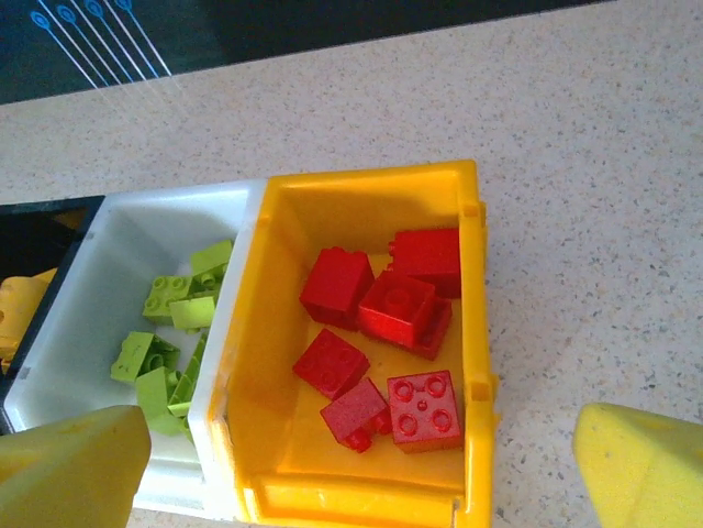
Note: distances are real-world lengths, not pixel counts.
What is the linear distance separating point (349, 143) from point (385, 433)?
9.64 inches

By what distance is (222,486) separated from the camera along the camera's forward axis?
19.5 cm

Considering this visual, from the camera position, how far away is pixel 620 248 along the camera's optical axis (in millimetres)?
263

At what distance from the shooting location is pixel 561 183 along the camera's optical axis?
297 millimetres

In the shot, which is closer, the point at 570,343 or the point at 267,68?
the point at 570,343

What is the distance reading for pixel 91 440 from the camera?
0.08 meters

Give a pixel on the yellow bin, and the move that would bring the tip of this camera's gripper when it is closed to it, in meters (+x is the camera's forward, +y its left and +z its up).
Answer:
(265,364), offset (0.127, 0.046, -0.015)

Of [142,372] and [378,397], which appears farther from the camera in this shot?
[142,372]

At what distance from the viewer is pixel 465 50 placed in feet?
1.30

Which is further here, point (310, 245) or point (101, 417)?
point (310, 245)

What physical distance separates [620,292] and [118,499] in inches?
10.36

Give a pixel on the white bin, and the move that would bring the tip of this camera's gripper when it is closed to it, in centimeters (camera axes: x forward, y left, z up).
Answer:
[89,298], offset (16.7, 16.2, 1.6)

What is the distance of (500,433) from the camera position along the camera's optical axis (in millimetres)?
227

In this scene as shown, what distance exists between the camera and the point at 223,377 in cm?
19.5

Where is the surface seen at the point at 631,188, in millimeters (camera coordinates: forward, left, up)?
(282, -184, 53)

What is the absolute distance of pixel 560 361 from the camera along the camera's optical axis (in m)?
0.24

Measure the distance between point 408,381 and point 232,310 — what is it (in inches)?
3.67

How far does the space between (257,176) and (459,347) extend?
23.1 centimetres

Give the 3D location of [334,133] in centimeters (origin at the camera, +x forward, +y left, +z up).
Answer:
(38.1, 1.7, 11.9)
